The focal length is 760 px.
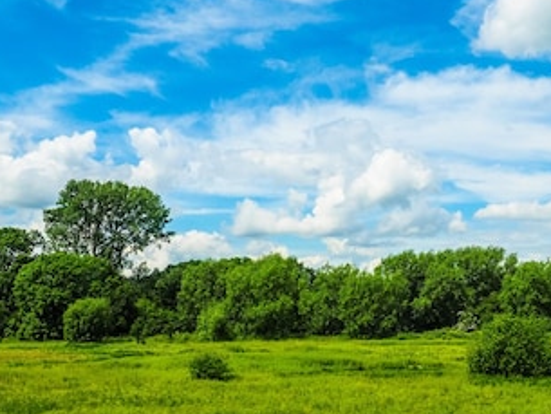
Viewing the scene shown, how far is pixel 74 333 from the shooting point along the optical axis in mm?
77928

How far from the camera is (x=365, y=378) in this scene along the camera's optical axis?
1400 inches

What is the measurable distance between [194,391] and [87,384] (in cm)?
632

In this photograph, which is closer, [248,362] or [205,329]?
[248,362]

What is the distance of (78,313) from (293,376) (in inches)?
1817

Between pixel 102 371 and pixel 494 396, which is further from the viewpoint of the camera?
pixel 102 371

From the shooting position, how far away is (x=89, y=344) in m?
71.3

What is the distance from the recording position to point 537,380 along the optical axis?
3236 cm

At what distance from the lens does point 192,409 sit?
24809 mm

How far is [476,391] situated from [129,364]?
23.0 metres

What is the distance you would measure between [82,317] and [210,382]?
46.6 m

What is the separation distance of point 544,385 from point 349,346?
1319 inches

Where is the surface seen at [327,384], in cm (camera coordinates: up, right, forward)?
(-766, 229, 3277)

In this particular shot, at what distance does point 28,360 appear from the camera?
1938 inches

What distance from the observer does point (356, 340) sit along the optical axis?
78.0 meters

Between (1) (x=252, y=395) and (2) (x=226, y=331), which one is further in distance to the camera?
(2) (x=226, y=331)

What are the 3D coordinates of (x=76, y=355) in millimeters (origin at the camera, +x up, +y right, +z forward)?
(-10415, -13901, 54141)

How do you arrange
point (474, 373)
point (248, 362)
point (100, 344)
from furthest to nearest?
point (100, 344), point (248, 362), point (474, 373)

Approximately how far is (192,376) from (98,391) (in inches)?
249

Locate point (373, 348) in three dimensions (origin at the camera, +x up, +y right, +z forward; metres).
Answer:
(-11.32, 7.87, 60.57)

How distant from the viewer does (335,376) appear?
1439 inches

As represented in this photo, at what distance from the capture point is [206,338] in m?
77.7

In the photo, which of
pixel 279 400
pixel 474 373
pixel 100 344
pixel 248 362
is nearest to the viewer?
pixel 279 400
